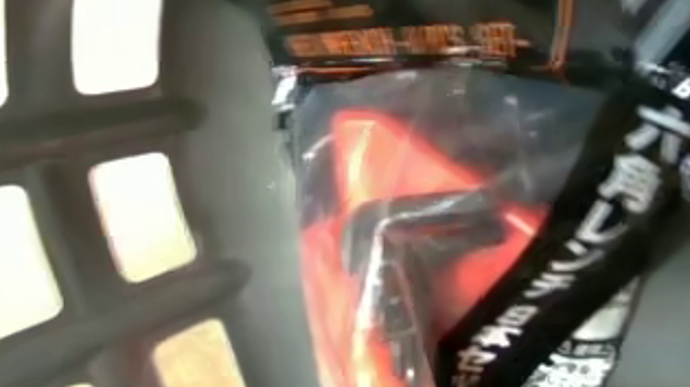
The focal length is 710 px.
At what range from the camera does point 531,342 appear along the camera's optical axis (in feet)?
0.29

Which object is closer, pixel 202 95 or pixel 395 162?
pixel 395 162

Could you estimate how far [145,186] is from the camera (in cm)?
11.4

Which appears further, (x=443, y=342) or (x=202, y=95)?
(x=202, y=95)

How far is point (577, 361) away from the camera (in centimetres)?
8.9

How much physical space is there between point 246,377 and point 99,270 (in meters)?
0.03

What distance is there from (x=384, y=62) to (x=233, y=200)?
0.132ft

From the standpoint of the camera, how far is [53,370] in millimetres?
102

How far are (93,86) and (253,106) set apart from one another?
25mm

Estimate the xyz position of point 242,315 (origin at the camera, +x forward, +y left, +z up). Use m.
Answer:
(0.123, 0.017, -0.021)

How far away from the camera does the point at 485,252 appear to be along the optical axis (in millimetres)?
88

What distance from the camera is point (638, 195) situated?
0.260ft

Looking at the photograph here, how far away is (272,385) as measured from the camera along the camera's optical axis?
124 millimetres

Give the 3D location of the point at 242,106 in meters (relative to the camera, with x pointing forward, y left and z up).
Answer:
(0.120, 0.017, 0.015)

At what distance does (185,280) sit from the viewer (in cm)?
11.7

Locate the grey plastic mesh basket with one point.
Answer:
(42,307)

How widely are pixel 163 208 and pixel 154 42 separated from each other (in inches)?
1.02
